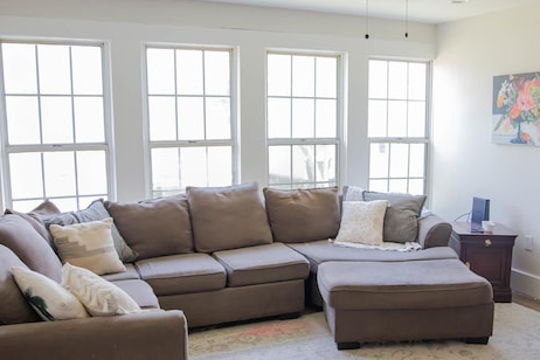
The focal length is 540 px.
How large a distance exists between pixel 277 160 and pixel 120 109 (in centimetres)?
146

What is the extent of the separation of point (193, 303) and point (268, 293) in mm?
529

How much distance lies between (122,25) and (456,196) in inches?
134

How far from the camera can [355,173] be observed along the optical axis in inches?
205

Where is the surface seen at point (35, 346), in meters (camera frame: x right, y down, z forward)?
(-0.90, 0.65, 2.12)

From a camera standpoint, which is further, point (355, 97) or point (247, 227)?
point (355, 97)

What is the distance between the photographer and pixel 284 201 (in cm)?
449

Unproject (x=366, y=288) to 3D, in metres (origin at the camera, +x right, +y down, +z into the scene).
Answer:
(0.59, 0.66, 3.24)

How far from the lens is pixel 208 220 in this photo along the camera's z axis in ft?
13.8

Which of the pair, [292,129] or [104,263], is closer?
[104,263]

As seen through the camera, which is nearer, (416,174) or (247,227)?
(247,227)

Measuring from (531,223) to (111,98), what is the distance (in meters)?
3.58

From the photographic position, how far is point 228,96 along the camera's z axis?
479 cm

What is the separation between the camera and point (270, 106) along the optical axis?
16.3 feet

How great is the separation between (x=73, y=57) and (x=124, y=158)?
2.84 ft

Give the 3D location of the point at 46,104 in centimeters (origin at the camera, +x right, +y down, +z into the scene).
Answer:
(-173, -58, 431)

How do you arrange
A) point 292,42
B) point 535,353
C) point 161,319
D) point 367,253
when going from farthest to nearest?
point 292,42 → point 367,253 → point 535,353 → point 161,319

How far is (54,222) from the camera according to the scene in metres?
3.57

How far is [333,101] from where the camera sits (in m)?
5.19

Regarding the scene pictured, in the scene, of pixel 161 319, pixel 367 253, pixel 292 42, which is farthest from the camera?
pixel 292 42

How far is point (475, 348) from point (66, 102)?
3502 mm

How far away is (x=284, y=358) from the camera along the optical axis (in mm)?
3219

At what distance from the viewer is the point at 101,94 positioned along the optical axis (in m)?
4.42
